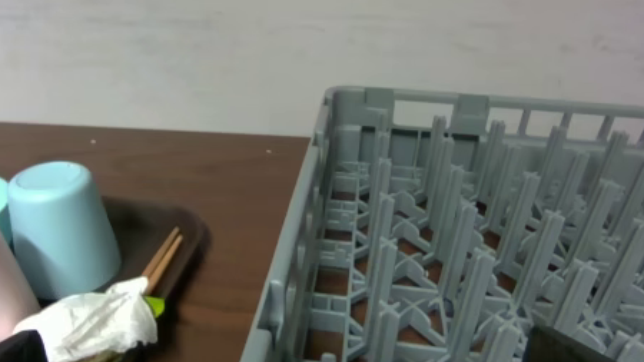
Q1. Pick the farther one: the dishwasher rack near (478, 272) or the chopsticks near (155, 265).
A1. The chopsticks.

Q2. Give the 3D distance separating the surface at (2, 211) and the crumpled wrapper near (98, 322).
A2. About 4.7 inches.

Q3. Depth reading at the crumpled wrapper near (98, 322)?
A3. About 10.5 inches.

